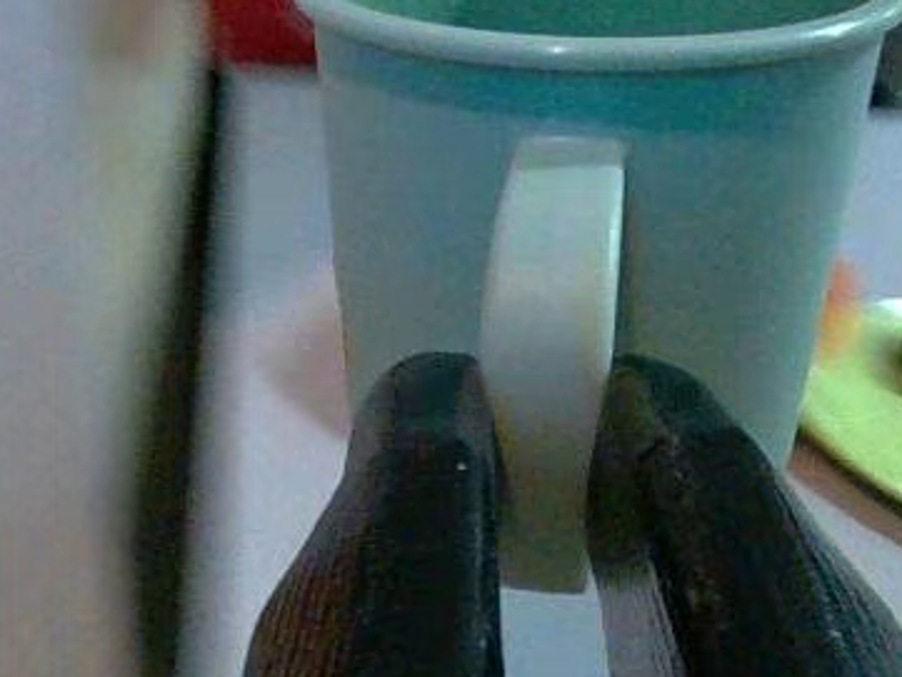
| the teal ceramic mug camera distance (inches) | 4.3 |
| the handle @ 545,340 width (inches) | 0.4 |
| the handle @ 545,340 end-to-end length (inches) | 1.9 |
